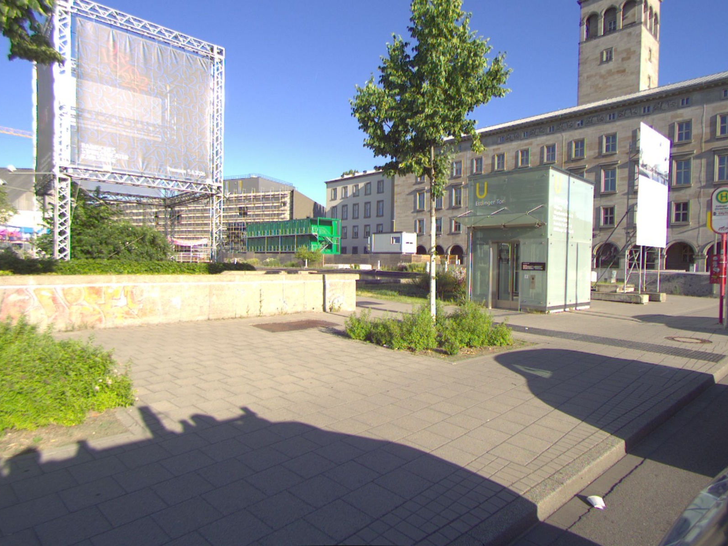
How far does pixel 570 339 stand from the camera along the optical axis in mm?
8599

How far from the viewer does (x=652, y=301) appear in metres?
18.0

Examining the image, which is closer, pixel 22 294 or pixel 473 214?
pixel 22 294

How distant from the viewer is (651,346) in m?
8.18

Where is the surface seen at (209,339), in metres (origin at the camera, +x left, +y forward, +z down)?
(2.49, 7.24, 1.03)

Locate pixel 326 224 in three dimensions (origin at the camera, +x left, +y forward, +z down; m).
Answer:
(6.45, 78.55, -8.19)

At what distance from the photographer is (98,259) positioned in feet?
42.2

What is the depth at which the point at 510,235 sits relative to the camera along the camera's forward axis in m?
14.3

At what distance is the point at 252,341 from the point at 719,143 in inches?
2188

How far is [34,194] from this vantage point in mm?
16445

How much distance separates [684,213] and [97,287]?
6223 cm

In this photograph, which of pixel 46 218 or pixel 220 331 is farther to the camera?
pixel 46 218

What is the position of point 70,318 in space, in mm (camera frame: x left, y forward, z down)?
(5057, 7656, 760)

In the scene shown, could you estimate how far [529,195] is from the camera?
13834mm

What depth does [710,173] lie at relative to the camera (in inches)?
1847

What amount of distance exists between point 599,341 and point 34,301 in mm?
9798

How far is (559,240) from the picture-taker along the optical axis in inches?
543

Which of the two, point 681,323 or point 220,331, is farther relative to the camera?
point 681,323

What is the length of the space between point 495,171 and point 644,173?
24.3 ft

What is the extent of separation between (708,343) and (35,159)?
20908 mm

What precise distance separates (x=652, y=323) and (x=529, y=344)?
4992 mm

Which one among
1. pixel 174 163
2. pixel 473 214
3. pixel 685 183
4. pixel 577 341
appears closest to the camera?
pixel 577 341

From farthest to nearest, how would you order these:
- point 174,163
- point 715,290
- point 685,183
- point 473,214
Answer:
point 685,183
point 715,290
point 174,163
point 473,214
